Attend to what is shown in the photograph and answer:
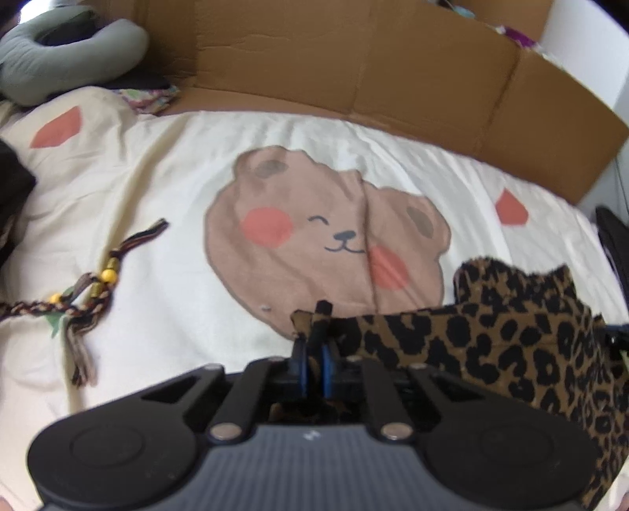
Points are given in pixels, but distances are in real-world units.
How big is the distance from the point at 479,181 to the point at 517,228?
78 millimetres

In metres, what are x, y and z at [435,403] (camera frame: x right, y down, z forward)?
(0.033, 0.034, 0.068)

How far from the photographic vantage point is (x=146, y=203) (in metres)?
0.207

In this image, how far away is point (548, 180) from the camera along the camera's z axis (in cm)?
35.1

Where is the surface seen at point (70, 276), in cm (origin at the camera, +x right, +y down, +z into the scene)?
(-17.7, -0.1, 15.5)

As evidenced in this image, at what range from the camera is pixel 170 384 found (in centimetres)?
7.8

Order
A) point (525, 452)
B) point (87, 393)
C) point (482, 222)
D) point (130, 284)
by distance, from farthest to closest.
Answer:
point (482, 222), point (130, 284), point (87, 393), point (525, 452)

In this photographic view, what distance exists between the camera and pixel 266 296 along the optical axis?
177 mm

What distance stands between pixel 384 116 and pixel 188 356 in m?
0.417

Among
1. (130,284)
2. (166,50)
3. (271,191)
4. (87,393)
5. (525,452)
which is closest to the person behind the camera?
(525,452)

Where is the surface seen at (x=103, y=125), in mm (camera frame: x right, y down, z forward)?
(-238, -173, 229)

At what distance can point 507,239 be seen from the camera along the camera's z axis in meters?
0.258

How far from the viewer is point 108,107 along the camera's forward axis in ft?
0.775

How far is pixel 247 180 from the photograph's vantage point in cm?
23.6

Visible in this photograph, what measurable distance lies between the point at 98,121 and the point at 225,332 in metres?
0.294

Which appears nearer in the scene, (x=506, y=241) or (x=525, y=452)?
(x=525, y=452)

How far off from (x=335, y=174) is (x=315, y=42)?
0.844 ft

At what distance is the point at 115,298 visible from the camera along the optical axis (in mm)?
161

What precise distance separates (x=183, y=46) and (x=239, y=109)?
19.2cm

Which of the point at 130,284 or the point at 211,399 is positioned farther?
the point at 130,284

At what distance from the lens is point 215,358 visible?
0.152 m

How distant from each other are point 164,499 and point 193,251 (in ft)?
0.574

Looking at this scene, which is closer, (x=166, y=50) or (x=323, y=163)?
(x=323, y=163)
